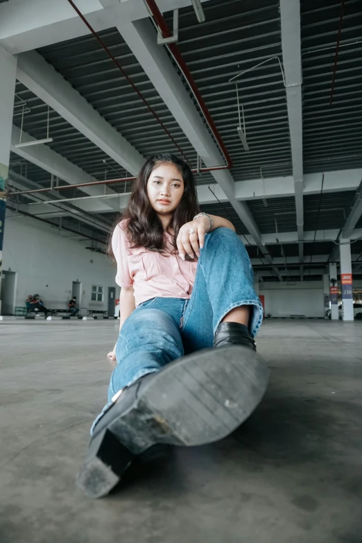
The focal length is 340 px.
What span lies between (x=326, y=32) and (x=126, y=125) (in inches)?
133

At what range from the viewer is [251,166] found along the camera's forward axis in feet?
24.8

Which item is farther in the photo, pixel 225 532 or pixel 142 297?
pixel 142 297

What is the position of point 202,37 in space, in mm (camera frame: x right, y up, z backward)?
(255, 2731, -4020)

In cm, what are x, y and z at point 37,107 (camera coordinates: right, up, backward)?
(-224, 258, -541)

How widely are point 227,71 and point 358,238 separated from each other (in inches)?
387

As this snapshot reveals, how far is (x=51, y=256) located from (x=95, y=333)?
919 centimetres

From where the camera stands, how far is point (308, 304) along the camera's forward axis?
74.8 feet

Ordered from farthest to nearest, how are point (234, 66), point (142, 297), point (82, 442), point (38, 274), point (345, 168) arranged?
point (38, 274), point (345, 168), point (234, 66), point (142, 297), point (82, 442)

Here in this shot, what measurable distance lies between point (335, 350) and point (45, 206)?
10.2 meters

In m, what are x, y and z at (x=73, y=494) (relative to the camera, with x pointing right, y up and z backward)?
(-0.14, -0.29, -0.45)

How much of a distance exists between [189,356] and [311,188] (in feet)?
26.9

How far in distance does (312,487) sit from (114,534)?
0.88 ft

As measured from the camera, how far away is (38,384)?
113 cm

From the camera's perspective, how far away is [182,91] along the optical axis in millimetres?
4727

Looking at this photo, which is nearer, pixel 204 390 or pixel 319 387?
pixel 204 390

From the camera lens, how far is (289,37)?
3656 mm

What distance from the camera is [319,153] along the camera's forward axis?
22.7 ft

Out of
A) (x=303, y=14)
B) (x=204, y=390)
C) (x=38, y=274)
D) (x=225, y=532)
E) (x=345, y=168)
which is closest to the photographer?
(x=225, y=532)

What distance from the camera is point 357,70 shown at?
4.55 meters

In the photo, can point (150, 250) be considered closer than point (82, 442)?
No

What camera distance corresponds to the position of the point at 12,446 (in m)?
0.61

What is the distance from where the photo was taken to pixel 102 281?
605 inches
